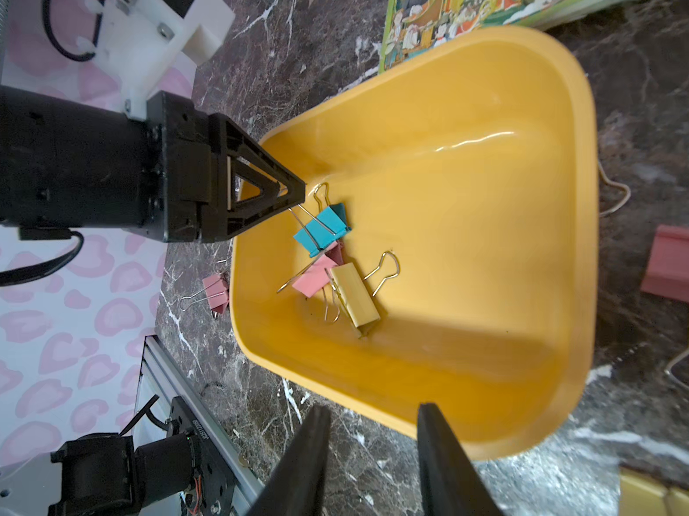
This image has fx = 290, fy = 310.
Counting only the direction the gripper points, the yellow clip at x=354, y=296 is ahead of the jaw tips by 12.1 centimetres.
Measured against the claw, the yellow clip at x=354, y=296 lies left.
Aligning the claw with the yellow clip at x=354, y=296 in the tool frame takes 1.2 centimetres left and 3.6 centimetres down.
